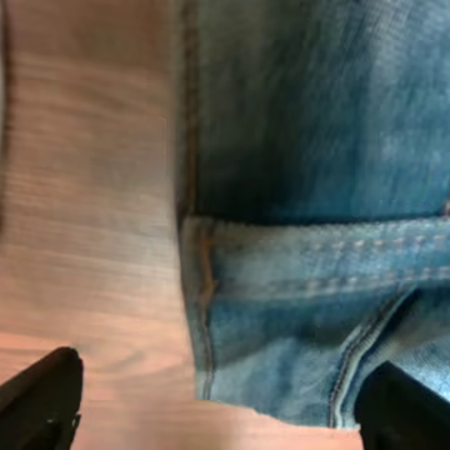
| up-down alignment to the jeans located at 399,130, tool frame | Up 3.2 centimetres. |
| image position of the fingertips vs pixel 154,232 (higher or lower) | Lower. |
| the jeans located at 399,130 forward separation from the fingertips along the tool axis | 10.4 centimetres. |
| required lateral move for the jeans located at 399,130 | Right. |
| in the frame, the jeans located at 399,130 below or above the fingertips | Above. |
